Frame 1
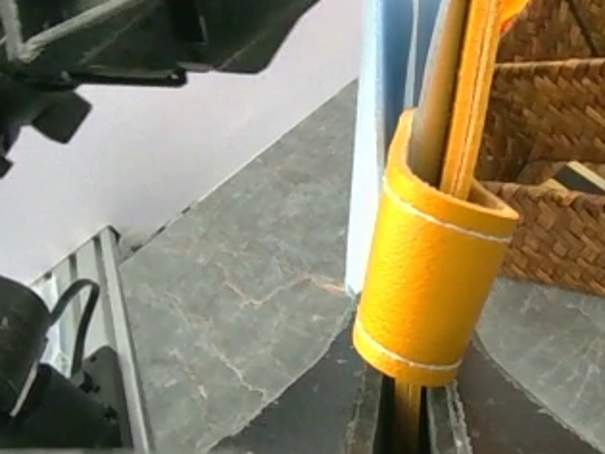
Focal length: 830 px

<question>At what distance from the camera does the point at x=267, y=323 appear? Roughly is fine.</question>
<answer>roughly 576 mm</answer>
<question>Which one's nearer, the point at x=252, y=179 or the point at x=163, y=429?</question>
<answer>the point at x=163, y=429</answer>
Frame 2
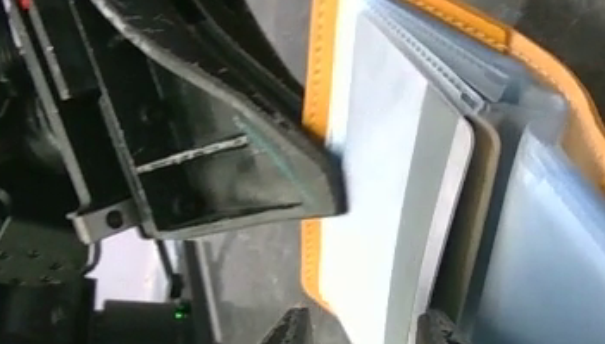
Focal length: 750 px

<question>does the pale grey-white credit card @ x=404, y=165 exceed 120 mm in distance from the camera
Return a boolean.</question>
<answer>true</answer>
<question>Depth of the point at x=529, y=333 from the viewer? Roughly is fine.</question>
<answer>roughly 121 mm</answer>
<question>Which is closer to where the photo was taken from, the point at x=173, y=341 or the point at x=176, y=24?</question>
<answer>the point at x=176, y=24</answer>
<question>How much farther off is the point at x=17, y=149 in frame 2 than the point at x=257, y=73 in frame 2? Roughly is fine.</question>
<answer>roughly 117 mm</answer>
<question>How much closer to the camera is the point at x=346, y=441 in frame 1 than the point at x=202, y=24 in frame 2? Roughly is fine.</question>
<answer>142 mm</answer>
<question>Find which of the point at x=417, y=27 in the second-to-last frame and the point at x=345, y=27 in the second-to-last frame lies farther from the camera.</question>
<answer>the point at x=345, y=27 in the second-to-last frame</answer>
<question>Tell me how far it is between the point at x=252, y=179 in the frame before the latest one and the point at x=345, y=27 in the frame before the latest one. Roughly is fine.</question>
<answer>roughly 198 mm</answer>
